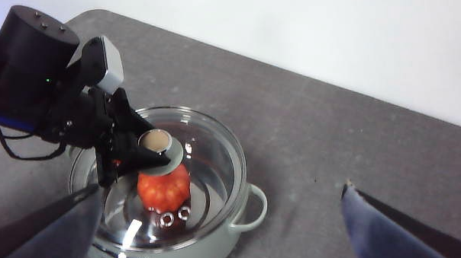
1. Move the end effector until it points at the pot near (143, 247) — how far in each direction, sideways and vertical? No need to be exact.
left 9 centimeters / down 21 centimeters
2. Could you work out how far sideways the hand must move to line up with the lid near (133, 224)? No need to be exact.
left 14 centimeters
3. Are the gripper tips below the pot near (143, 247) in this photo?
no
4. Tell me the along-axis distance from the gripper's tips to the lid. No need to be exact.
33 centimeters
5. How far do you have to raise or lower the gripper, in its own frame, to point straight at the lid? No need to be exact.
down 27 centimeters
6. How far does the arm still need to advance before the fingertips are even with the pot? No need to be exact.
21 centimeters
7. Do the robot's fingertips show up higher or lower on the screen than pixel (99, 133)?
lower
